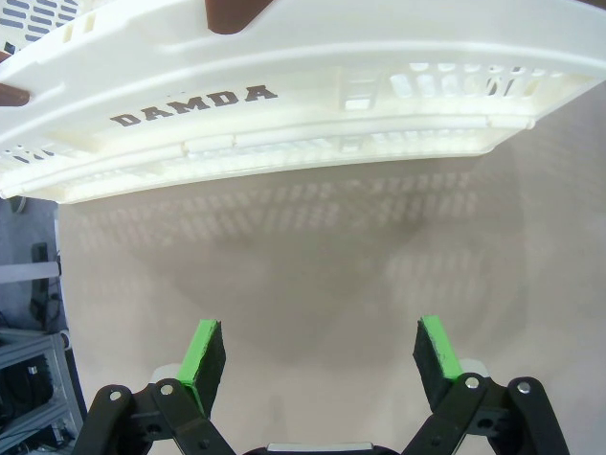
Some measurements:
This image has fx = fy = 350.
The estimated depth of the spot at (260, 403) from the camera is 25 cm.
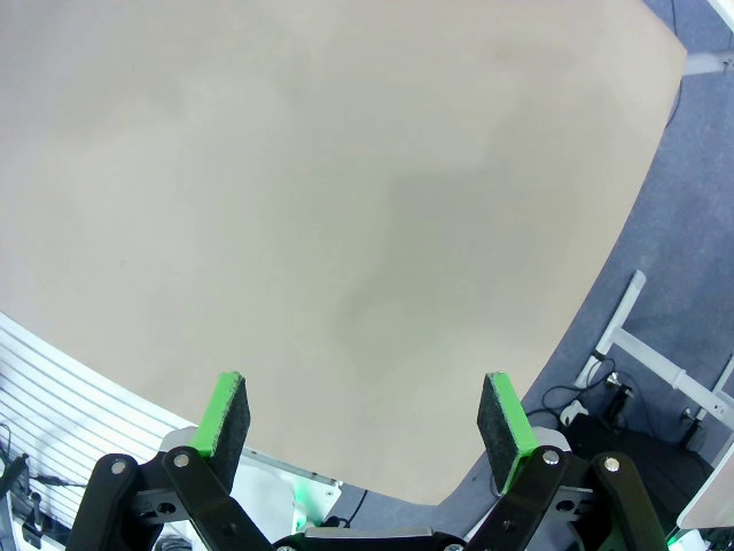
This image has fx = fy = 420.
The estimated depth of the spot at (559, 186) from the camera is 34 cm.
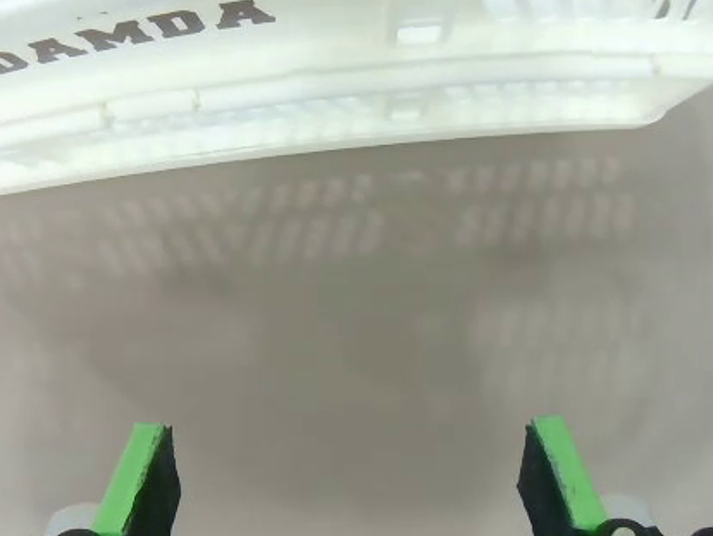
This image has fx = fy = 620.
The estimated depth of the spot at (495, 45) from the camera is 15 cm.
